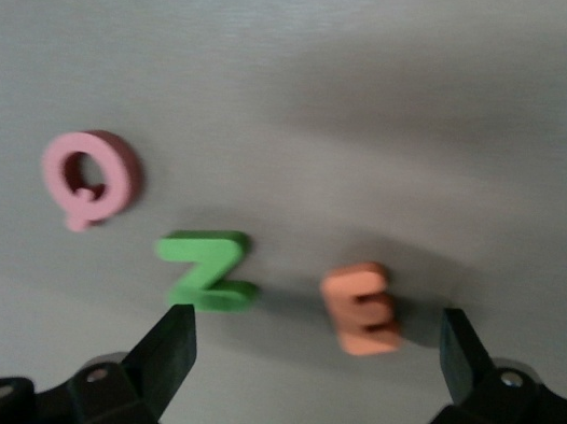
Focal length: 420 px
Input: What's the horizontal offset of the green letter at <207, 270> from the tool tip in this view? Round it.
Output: 4 cm to the left or so.
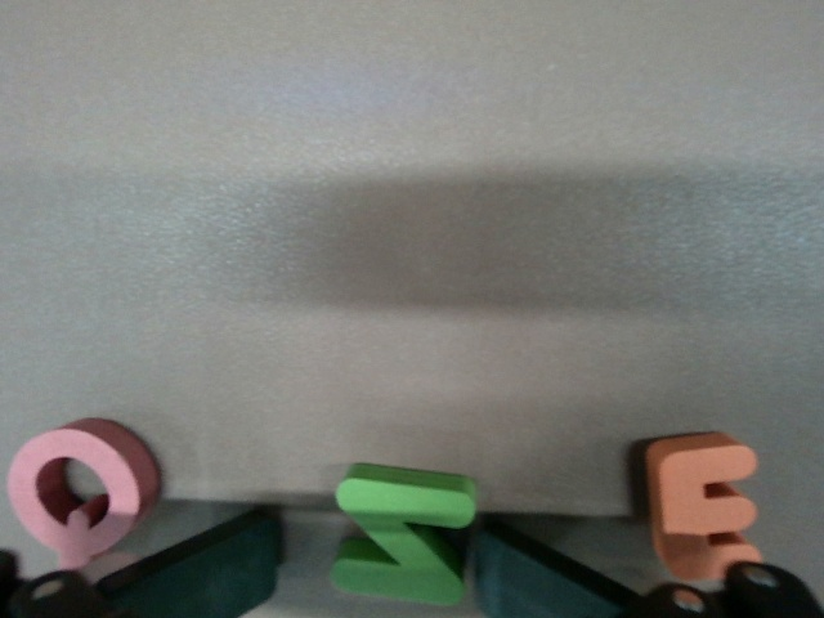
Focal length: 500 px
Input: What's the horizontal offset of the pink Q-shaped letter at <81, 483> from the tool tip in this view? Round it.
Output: 7 cm to the left or so.
